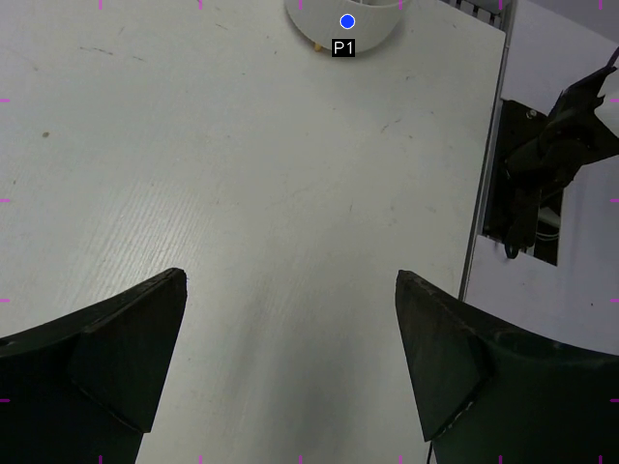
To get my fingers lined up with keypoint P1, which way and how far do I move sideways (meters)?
right 0.05 metres
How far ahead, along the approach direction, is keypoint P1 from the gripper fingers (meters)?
0.35 metres
